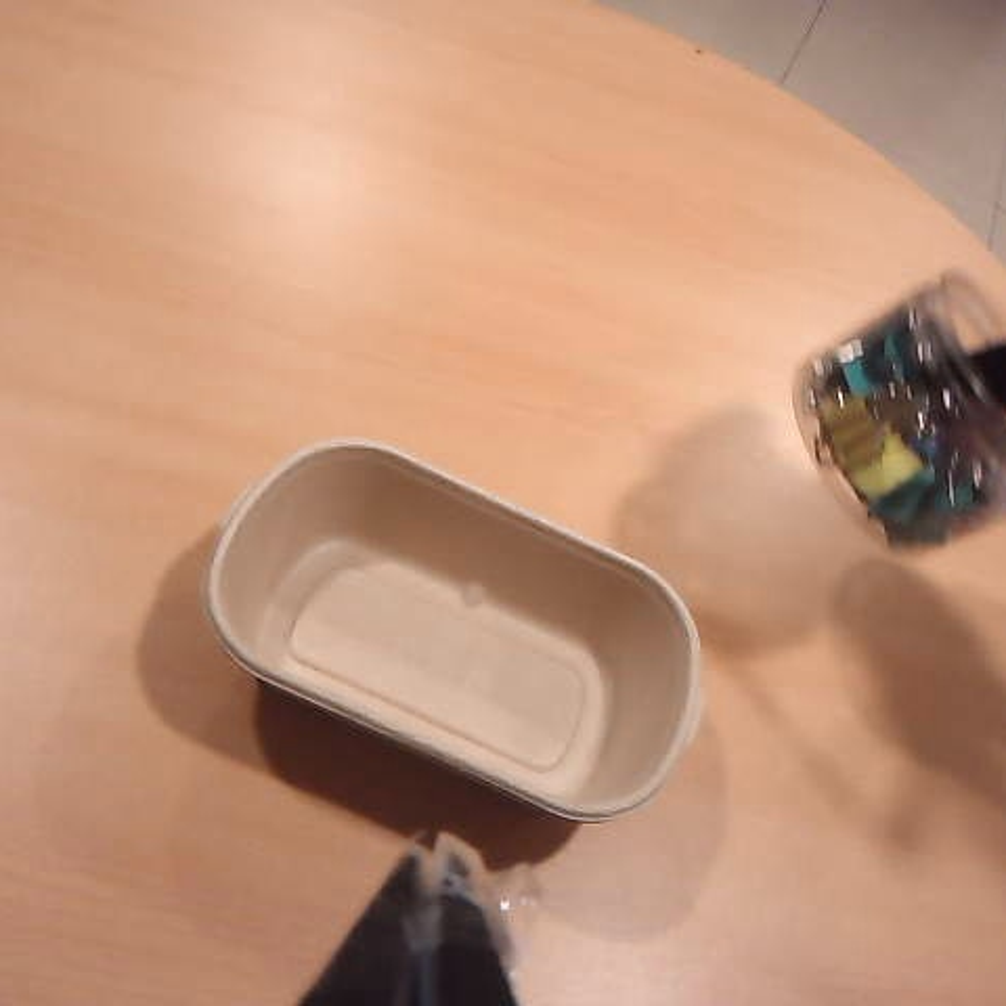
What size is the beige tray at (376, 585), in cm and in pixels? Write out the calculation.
Actual span: about 18.7 cm
Edge pixels: (230, 519), (691, 730)
Span in pixels = sqrt((691 - 230)^2 + (730 - 519)^2) = 507 px
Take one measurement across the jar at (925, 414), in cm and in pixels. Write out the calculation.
Actual span: about 8.9 cm
Edge pixels: (872, 323), (988, 522)
Span in pixels = sqrt((988 - 872)^2 + (522 - 323)^2) = 230 px
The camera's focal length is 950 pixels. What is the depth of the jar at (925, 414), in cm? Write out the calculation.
Distance = focal length * actual span / span in pixels = 950 * 8.9 / 230 = 36.8 cm
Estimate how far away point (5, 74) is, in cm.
53.6
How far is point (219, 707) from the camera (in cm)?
36.5
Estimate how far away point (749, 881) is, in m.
0.38
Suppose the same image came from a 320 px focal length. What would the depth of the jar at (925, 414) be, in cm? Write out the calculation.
Distance = focal length * actual span / span in pixels = 320 * 8.9 / 230 = 12.4 cm
